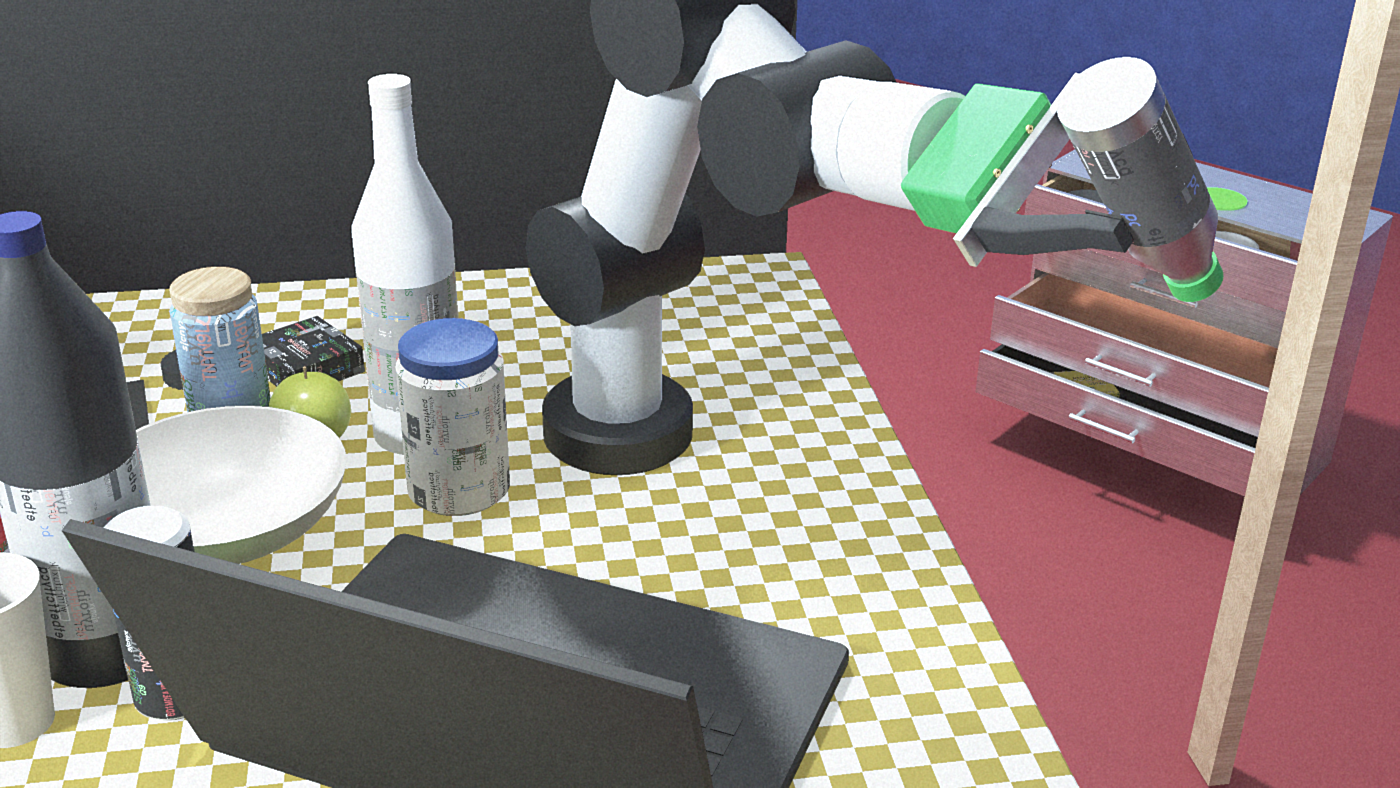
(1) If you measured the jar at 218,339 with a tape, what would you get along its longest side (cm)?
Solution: 11 cm
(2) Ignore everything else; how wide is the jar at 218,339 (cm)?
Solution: 6 cm
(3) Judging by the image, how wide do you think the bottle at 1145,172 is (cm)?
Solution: 5 cm
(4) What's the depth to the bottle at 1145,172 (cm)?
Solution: 80 cm
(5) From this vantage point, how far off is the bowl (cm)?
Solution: 123 cm
